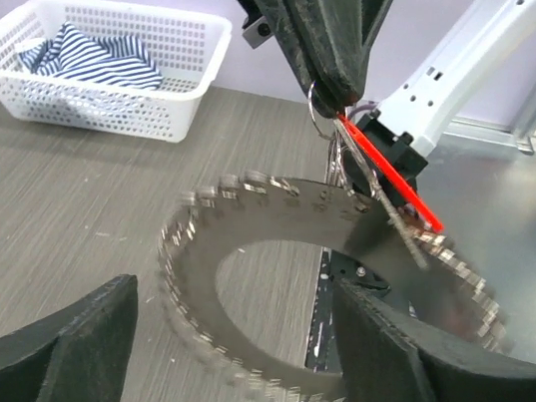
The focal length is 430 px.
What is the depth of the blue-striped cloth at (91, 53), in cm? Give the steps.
Physical span ~ 19.0 cm
Edges: (36, 46), (154, 62)
Span in the image = sqrt((154 - 36)**2 + (62 - 46)**2) = 119 px
Depth = focal length * physical span / span in the image = 430 * 19.0 / 119 = 68.7 cm
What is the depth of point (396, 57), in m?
0.701
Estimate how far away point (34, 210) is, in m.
0.547
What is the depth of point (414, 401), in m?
0.079
